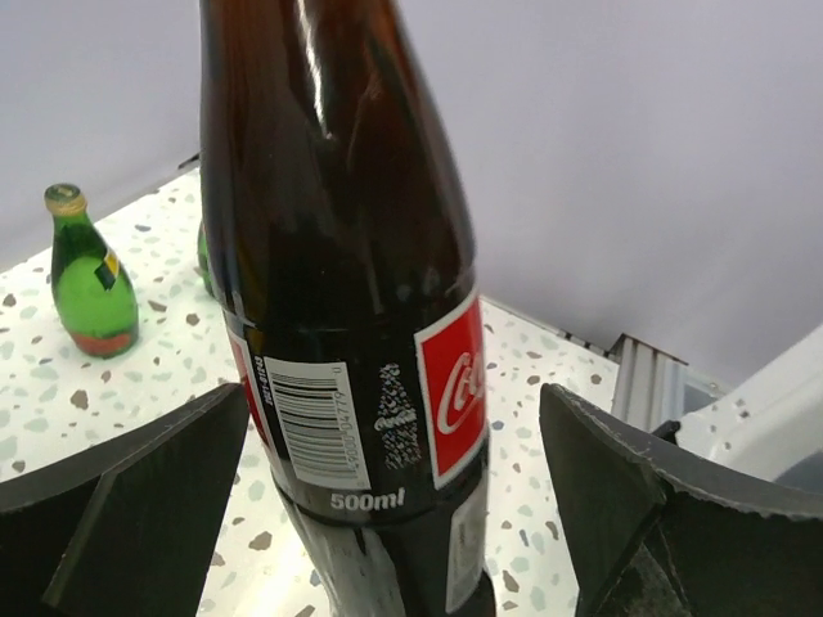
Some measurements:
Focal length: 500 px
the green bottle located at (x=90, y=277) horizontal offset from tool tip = 29.0 cm left
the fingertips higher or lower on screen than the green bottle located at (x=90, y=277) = lower
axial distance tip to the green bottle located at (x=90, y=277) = 24.7 cm
